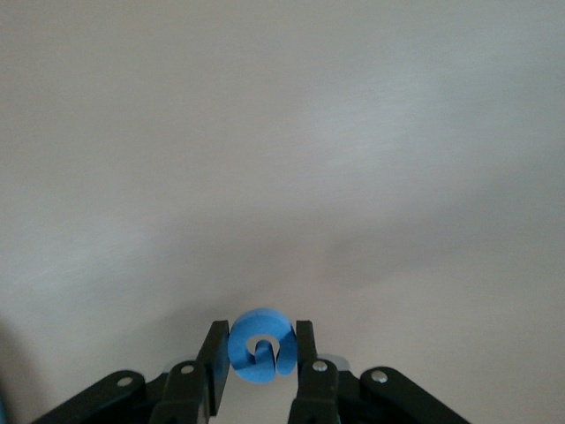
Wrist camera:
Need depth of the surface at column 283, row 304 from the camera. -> 244 millimetres
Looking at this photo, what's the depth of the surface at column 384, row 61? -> 230 millimetres
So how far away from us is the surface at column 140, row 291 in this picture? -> 249 millimetres
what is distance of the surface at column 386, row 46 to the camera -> 229 millimetres
